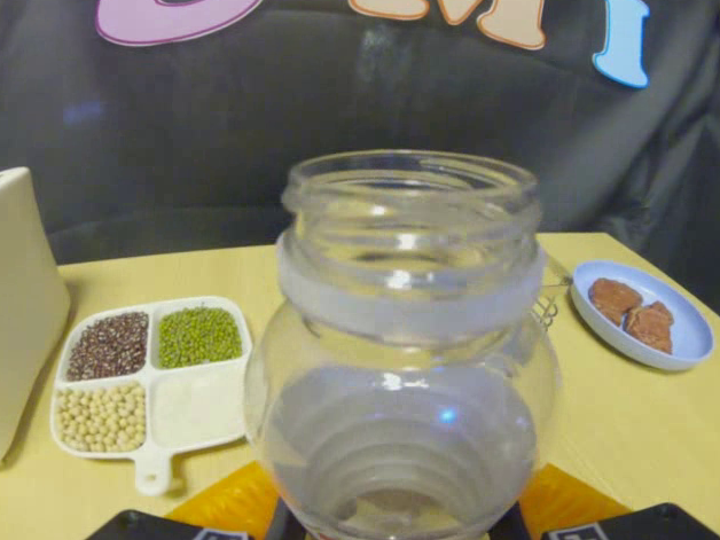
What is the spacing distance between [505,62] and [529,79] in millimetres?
56

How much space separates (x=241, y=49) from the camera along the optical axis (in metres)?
0.39

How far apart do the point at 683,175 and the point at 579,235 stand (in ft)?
1.52

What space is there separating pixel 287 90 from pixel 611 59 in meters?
0.60

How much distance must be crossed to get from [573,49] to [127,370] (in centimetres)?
78.1

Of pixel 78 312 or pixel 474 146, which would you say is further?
pixel 474 146

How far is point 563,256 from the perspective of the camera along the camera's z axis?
47.2cm

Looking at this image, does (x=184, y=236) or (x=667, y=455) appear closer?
(x=667, y=455)

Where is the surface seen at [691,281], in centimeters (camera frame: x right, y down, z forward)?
(85.5, 1.1, 69.6)

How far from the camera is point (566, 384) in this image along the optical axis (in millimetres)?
253

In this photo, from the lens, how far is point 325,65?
42.6cm

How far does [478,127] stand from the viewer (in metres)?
0.52

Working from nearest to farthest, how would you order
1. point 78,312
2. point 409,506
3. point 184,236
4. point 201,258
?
point 409,506 → point 78,312 → point 201,258 → point 184,236

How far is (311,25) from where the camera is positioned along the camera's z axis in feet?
1.27

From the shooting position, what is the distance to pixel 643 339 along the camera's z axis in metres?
0.29

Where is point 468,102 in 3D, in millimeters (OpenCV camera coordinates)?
(153, -293, 497)

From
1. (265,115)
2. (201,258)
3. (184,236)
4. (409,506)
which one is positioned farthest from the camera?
(184,236)

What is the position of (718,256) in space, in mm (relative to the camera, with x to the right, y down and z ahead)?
(888, -69, 621)

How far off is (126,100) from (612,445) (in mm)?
658

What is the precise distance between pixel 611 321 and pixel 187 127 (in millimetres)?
565

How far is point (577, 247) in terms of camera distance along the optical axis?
51.5 centimetres

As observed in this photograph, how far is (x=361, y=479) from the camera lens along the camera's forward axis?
6.9 centimetres

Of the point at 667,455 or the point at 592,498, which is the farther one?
the point at 667,455
